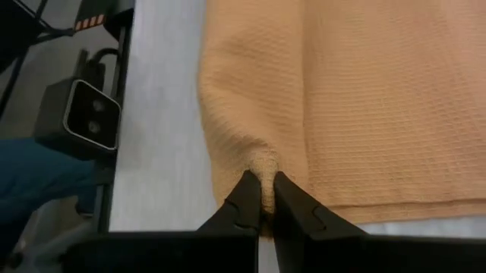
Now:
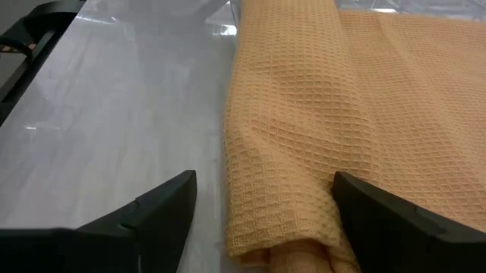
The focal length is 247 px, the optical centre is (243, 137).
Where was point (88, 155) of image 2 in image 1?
[173, 128]
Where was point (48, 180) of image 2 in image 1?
[157, 147]
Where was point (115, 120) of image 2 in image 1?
[183, 100]
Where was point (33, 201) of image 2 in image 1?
[153, 160]
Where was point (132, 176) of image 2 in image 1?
[202, 138]
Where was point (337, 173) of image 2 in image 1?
on the gripper
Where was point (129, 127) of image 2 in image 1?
[193, 104]
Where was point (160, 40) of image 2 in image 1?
[199, 21]
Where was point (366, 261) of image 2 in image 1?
on the gripper
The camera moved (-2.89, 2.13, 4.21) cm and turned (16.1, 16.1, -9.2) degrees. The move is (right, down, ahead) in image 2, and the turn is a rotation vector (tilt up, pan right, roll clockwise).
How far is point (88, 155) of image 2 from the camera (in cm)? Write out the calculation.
Match in image 1: (173, 128)
Lens distortion: small
Corrected for the turn = (173, 128) rotated by (-16.1, -16.1, 9.2) degrees = (83, 183)
Shift in y = 183 - 155 = 28 px
Pixels from centre = 183 - 137 = 46 px
Depth = (focal length * move down - pixels from centre * move ahead) / shift = (247 * 2.13 - 46 * 4.21) / 28 = (526.11 - 193.66) / 28 = 332.45 / 28 = 11.9 cm
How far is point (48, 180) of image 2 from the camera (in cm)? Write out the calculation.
Match in image 1: (157, 147)
Lens distortion: small
Corrected for the turn = (157, 147) rotated by (-16.1, -16.1, 9.2) degrees = (54, 203)
Shift in y = 203 - 180 = 23 px
Pixels from centre = 203 - 137 = 66 px
Depth = (focal length * move down - pixels from centre * move ahead) / shift = (247 * 2.13 - 66 * 4.21) / 23 = (526.11 - 277.86) / 23 = 248.25 / 23 = 10.8 cm
